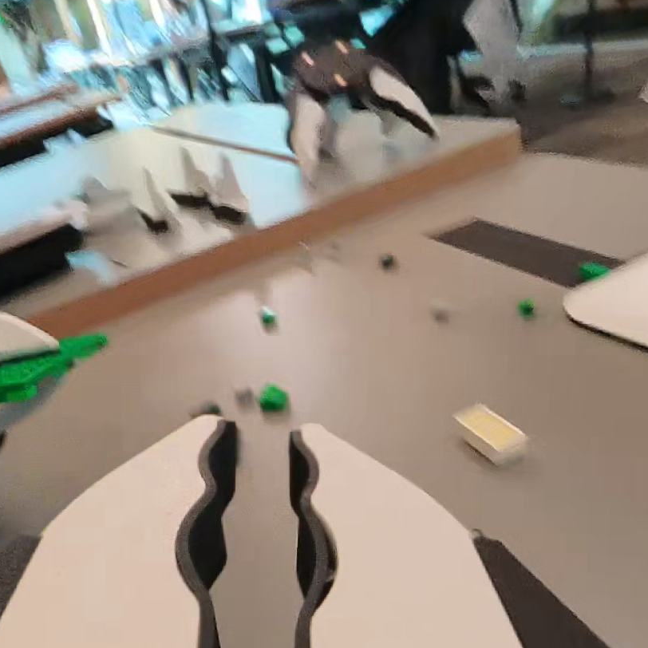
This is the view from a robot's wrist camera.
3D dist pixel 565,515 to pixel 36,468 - 0.303 m
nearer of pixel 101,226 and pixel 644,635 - Pixel 644,635
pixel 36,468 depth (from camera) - 0.379 m
